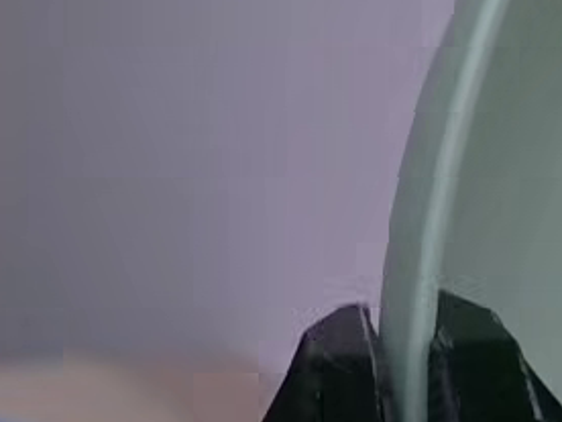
How far is the spot at pixel (560, 314) from where the picture was taken?
117 millimetres.
what is distance of the spot at pixel (446, 406) to the camera
68 millimetres.
is the spot at pixel (416, 151) closer than 40 millimetres to the camera
No.
Tell me how far into the scene the spot at pixel (483, 353) sits, measured from the camera.
71 millimetres.
Please compute the straight-line distance between the spot at pixel (438, 378) and the spot at pixel (442, 102).
26 millimetres.
How far does the spot at pixel (442, 102) lie from the point of view of this shot?
77 millimetres.
camera to the spot at pixel (359, 347) distance pls
74 millimetres.
